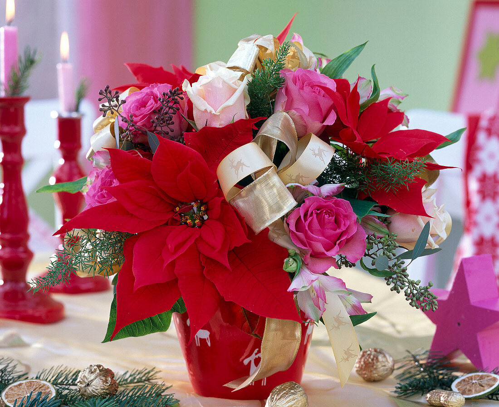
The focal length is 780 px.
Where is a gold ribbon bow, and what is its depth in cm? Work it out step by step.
Pixel: (268, 214)
Endpoints: (266, 120), (342, 384)
Size in pixels = √((342 - 266)² + (384 - 120)²) = 275 px
Real size ≈ 24.3 cm
Depth = focal length × real size / size in pixels = 780 × 24.3 / 275 = 68.9 cm
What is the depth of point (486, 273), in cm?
84.7
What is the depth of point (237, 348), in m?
0.75
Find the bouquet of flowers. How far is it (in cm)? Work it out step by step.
Pixel: (255, 195)
Endpoints: (57, 231), (440, 168)
Size in pixels = √((440 - 57)² + (231 - 168)²) = 388 px
Real size ≈ 34.8 cm
Depth = focal length × real size / size in pixels = 780 × 34.8 / 388 = 70.0 cm
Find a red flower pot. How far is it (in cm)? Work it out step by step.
Pixel: (232, 359)
Endpoints: (182, 350), (303, 372)
Size in pixels = √((303 - 182)² + (372 - 350)²) = 123 px
Real size ≈ 12.0 cm
Depth = focal length × real size / size in pixels = 780 × 12.0 / 123 = 76.1 cm
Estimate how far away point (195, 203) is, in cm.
69.8
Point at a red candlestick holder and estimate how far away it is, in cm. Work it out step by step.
Pixel: (73, 199)
Endpoints: (65, 114), (81, 292)
Size in pixels = √((81 - 65)² + (292 - 114)²) = 179 px
Real size ≈ 24.7 cm
Depth = focal length × real size / size in pixels = 780 × 24.7 / 179 = 107.6 cm
